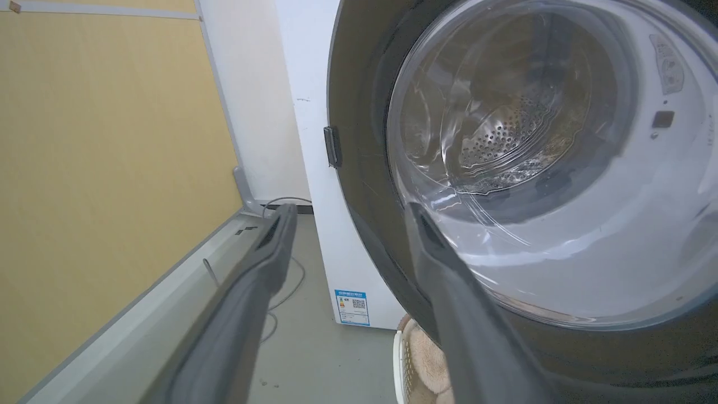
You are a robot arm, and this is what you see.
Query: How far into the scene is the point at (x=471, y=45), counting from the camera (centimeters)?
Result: 35.4 centimeters
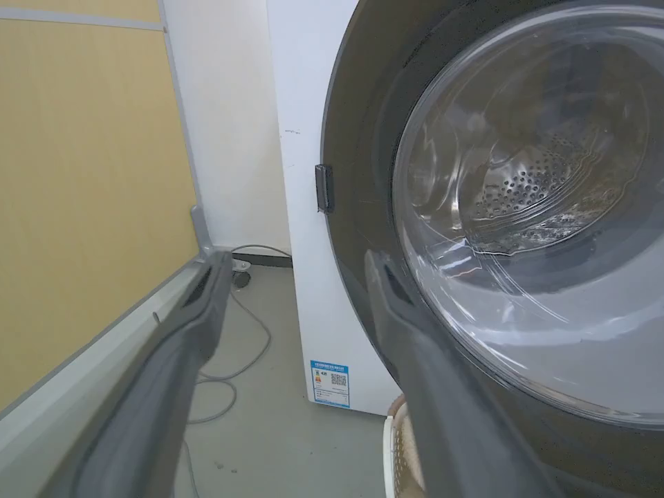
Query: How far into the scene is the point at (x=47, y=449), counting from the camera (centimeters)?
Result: 62.8 centimeters
